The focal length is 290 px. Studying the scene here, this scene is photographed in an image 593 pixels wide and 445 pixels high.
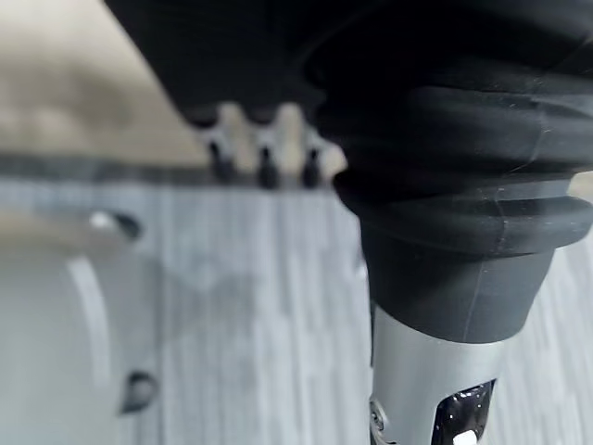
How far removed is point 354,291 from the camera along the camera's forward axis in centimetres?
73.0

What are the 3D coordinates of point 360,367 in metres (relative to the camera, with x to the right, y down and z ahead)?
(0.147, 0.326, 0.737)

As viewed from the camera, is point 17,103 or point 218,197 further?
point 218,197

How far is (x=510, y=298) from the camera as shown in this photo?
8.5cm

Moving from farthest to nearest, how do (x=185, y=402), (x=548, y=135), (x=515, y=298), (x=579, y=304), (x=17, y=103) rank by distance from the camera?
1. (x=579, y=304)
2. (x=185, y=402)
3. (x=17, y=103)
4. (x=515, y=298)
5. (x=548, y=135)

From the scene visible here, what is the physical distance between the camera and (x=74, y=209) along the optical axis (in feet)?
1.776

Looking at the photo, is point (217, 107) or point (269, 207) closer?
point (217, 107)

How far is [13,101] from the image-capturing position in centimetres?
41.4

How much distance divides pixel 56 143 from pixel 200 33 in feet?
2.023

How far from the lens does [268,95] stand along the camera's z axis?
0.090 m

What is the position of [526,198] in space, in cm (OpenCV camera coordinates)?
(5.7, -1.0, 7.4)

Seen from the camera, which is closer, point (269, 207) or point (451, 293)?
point (451, 293)

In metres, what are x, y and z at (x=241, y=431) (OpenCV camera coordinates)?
(-0.131, 0.410, 0.621)

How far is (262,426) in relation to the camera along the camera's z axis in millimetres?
640

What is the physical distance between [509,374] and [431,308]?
0.900 meters

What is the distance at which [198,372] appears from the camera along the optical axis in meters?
0.587

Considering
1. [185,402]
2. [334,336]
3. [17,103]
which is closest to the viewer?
[17,103]

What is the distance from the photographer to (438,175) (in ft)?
0.240

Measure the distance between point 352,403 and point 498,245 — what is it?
2.553 feet

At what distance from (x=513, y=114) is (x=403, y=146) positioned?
23 mm

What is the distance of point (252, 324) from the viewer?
63.2 cm

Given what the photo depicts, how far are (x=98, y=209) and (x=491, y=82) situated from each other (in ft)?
2.167

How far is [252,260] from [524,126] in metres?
0.598
